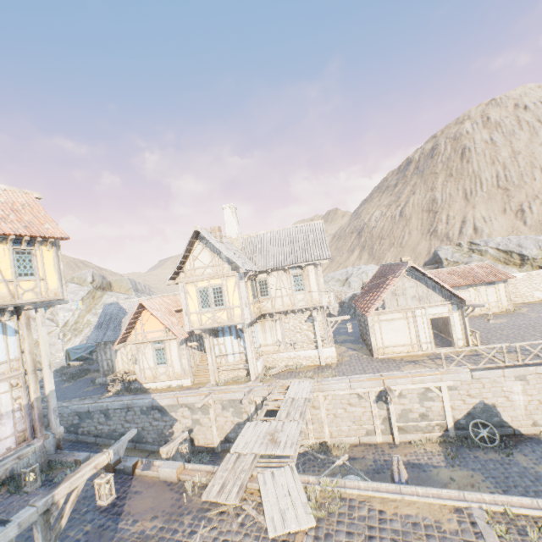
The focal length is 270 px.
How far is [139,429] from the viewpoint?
17.2 m

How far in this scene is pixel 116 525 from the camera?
7.81 m

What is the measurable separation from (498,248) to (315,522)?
38097mm

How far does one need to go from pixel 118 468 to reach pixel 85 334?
117 feet

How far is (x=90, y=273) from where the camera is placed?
4494 cm

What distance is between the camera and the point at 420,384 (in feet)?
46.7

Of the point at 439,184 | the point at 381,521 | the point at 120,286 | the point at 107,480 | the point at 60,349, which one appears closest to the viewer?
the point at 107,480

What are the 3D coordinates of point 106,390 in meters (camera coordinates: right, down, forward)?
(-12.08, 8.79, 19.88)

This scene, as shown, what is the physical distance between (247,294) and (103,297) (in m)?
37.3

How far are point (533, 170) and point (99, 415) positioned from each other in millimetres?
79345

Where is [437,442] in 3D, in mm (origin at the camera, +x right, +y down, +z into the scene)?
(8443, 8701, 13750)

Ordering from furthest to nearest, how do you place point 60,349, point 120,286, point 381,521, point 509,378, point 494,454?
point 120,286 > point 60,349 > point 509,378 > point 494,454 > point 381,521

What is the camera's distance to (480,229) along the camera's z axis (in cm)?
5066

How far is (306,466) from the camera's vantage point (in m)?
13.7

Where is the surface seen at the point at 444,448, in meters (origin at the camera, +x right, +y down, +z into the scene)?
(8.55, 8.76, 13.38)

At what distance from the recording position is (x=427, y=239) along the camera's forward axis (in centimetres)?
5900

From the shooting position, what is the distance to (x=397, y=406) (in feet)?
47.7

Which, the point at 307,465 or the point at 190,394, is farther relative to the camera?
the point at 190,394

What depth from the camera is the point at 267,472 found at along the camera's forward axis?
28.2ft

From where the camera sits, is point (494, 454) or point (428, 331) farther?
point (428, 331)

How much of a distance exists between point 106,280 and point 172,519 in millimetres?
48595

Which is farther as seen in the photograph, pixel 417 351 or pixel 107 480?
pixel 417 351

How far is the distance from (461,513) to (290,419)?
6.33 metres
